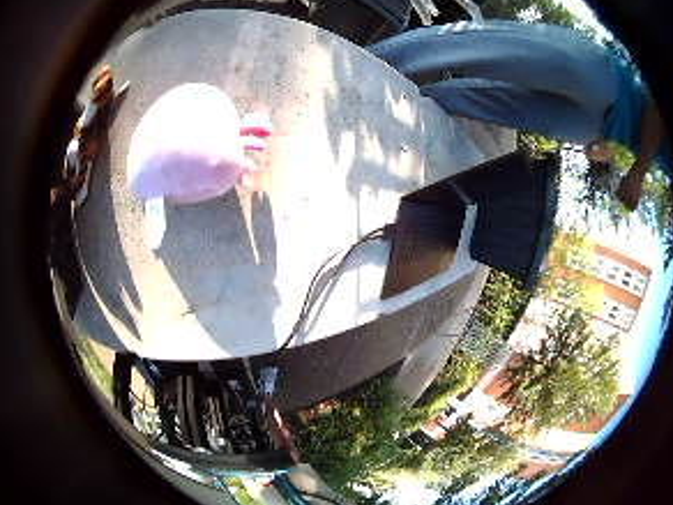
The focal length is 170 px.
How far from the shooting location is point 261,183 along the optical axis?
0.679 feet

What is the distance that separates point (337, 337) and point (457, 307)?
7.339ft

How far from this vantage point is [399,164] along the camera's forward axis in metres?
0.296

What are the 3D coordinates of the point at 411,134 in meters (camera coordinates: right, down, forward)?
(0.152, -0.241, 0.284)

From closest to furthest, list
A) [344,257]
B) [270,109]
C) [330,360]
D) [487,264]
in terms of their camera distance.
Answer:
[270,109] → [344,257] → [487,264] → [330,360]

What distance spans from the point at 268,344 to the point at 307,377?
1.153 meters

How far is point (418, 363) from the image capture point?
229.5cm

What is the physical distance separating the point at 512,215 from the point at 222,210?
0.792 meters

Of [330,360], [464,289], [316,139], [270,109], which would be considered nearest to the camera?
[270,109]

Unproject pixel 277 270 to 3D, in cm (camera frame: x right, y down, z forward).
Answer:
(-9.0, 3.0, 26.5)

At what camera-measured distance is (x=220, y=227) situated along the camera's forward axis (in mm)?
203

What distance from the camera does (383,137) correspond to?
0.259 metres

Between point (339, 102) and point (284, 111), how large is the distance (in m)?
0.090

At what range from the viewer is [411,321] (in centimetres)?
160.4

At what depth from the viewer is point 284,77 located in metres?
0.157

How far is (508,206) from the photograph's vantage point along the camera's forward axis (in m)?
0.416

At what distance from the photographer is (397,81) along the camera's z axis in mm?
224

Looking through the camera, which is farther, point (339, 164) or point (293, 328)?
point (293, 328)

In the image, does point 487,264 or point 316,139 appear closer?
point 316,139

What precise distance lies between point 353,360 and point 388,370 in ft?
2.653

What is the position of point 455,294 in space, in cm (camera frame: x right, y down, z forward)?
(158.6, 62.6, 202.9)

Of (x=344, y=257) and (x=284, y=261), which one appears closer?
(x=284, y=261)

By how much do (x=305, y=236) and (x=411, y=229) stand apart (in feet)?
0.759
